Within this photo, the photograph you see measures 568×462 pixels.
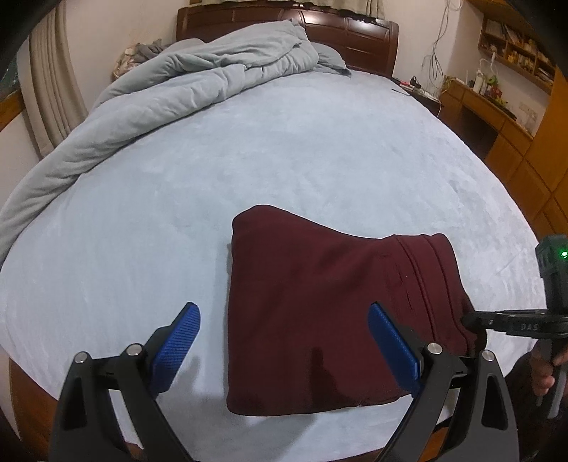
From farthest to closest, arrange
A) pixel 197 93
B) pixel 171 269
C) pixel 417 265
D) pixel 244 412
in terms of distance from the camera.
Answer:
pixel 197 93, pixel 171 269, pixel 417 265, pixel 244 412

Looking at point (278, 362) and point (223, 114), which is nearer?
point (278, 362)

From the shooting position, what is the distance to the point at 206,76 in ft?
2.047

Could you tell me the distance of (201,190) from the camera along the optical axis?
387 mm

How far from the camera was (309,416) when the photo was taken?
190 mm

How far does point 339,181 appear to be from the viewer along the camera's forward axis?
0.429m

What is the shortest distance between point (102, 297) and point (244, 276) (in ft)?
0.777

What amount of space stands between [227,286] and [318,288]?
0.128 meters

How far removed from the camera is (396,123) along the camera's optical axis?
0.686 m

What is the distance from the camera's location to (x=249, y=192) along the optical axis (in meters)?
0.392

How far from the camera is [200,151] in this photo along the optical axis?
18.65 inches

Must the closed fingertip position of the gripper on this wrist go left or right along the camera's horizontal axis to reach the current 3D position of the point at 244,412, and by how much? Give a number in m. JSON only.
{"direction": "left", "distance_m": 0.034}

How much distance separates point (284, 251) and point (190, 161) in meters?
0.360

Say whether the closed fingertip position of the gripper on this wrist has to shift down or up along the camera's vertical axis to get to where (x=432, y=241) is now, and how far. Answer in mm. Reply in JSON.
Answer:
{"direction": "up", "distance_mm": 34}

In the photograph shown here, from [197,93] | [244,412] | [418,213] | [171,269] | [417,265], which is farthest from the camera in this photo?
[197,93]

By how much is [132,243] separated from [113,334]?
6.01 inches

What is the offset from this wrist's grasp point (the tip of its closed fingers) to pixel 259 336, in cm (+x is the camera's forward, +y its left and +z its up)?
(5.6, 2.2, -5.2)

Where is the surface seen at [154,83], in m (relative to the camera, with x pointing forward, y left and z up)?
(0.644, 0.563, 0.685)

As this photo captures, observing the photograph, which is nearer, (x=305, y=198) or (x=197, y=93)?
(x=305, y=198)

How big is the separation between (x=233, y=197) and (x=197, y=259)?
5.49 inches

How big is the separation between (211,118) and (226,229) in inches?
18.92

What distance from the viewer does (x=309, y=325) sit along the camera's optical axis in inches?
7.54

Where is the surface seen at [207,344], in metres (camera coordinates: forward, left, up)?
(0.230, 0.091, -0.123)

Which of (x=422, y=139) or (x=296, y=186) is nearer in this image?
(x=296, y=186)

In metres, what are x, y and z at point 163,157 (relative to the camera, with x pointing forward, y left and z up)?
(0.459, 0.298, 0.207)

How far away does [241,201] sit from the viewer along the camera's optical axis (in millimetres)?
376

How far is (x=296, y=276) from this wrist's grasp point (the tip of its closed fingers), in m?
0.089
